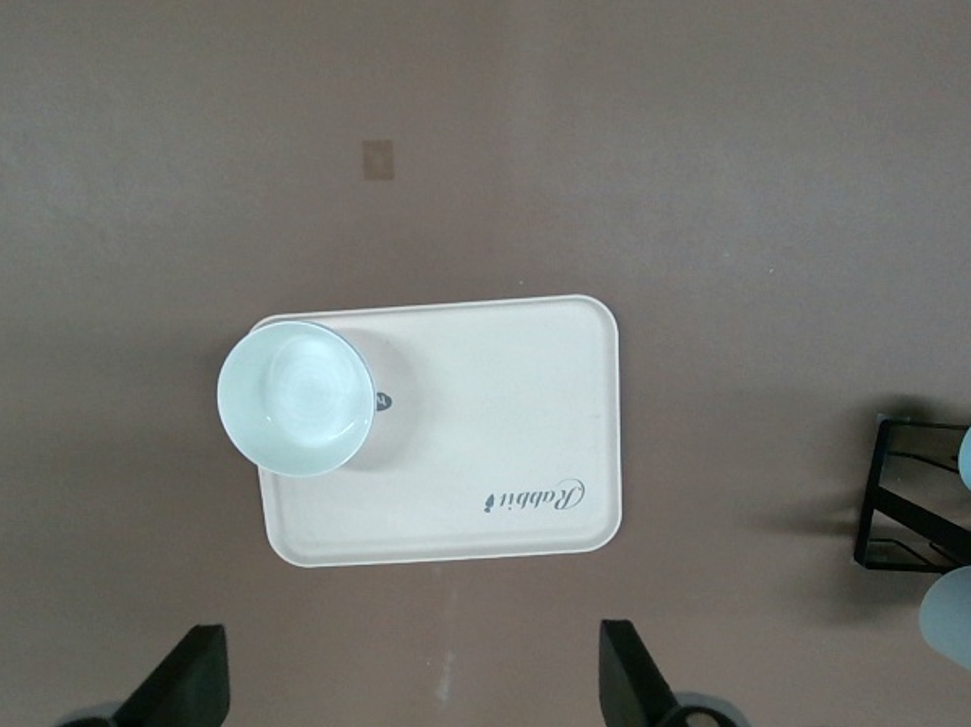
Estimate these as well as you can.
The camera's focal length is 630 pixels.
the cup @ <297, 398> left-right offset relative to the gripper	left 12.1 cm
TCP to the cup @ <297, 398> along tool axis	36.0 cm
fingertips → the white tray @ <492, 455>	37.8 cm
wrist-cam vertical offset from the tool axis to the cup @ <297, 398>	up 2.9 cm
